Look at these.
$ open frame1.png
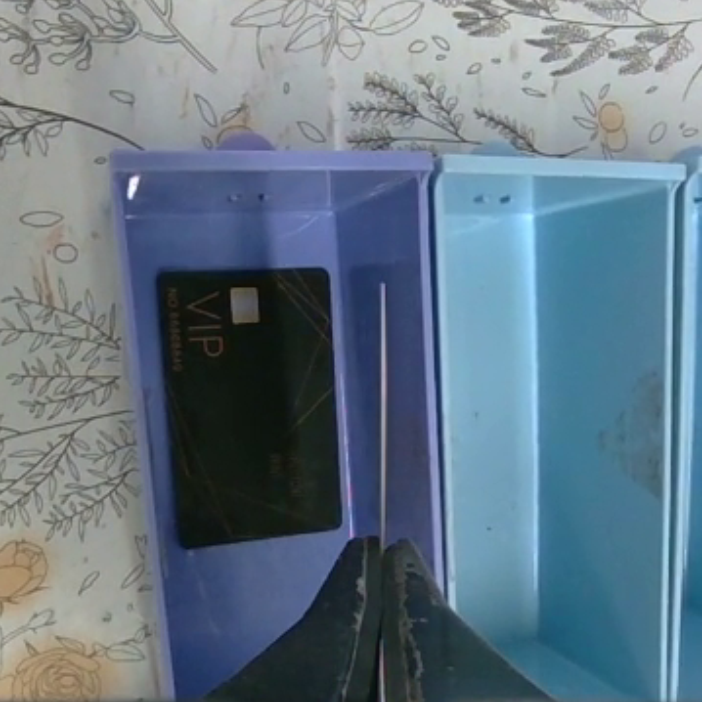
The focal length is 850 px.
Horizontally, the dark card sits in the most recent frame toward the left.
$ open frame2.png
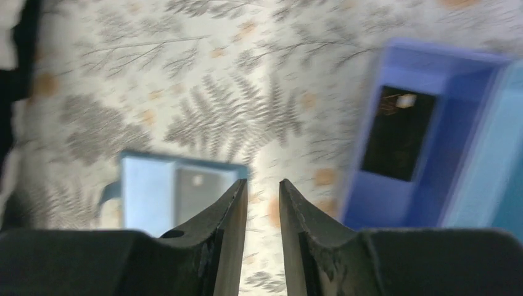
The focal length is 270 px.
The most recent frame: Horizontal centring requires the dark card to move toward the left.
